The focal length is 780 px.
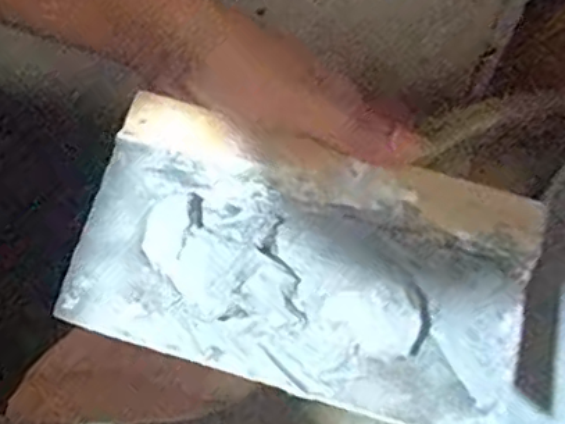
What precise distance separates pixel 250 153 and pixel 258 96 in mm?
30

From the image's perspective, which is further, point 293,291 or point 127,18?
point 127,18

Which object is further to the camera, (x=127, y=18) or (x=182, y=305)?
(x=127, y=18)

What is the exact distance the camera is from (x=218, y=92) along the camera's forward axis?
14.94 inches

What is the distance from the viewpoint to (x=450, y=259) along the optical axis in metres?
0.359

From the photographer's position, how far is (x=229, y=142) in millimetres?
364

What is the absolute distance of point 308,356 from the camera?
33.7 cm

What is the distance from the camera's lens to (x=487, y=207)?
365 mm

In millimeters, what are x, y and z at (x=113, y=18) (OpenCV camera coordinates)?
(-87, -99, 387)

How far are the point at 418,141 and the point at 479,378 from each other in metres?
0.109

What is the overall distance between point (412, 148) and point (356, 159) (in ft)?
0.091

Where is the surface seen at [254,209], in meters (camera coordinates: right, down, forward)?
(-0.013, -0.001, 0.362)

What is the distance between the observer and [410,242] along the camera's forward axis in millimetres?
360

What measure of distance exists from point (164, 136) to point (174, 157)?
0.036 feet

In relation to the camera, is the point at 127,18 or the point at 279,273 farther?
the point at 127,18

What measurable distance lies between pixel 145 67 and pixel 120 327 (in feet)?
0.448

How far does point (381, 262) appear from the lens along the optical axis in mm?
356

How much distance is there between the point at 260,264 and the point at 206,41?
116 millimetres

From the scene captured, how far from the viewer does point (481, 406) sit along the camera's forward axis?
0.340 metres

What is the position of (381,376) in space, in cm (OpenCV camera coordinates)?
(4.1, 6.9, 33.7)

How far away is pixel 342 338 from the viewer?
33.9 centimetres
